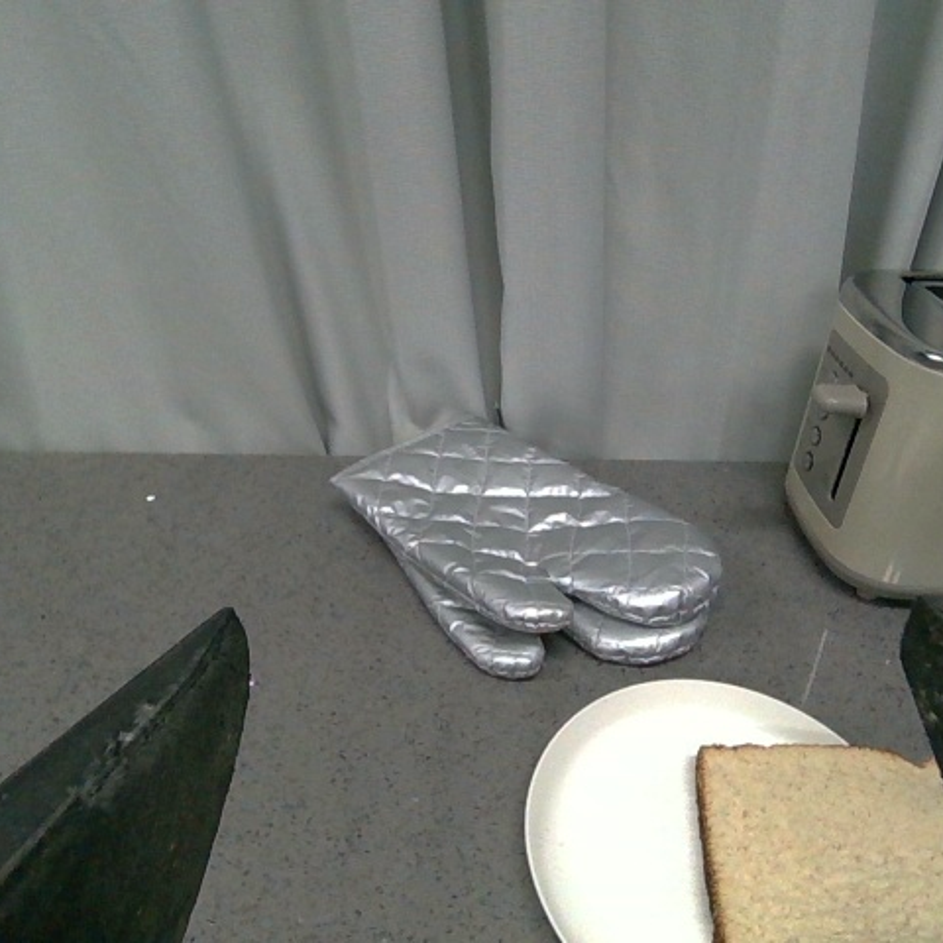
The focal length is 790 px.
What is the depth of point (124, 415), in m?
0.67
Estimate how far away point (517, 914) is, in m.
0.35
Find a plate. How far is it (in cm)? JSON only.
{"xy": [621, 816], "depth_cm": 40.0}
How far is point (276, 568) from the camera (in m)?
0.56
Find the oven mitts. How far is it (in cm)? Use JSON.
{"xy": [533, 541], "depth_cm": 54.5}
